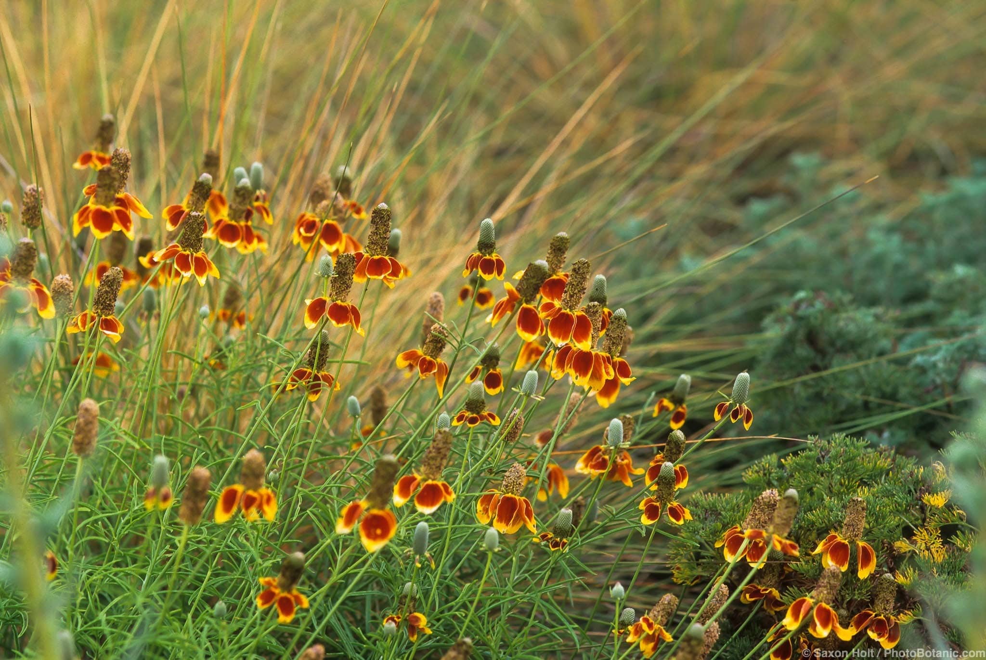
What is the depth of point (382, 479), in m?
2.985
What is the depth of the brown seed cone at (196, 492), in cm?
296.9
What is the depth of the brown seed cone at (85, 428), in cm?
297.0
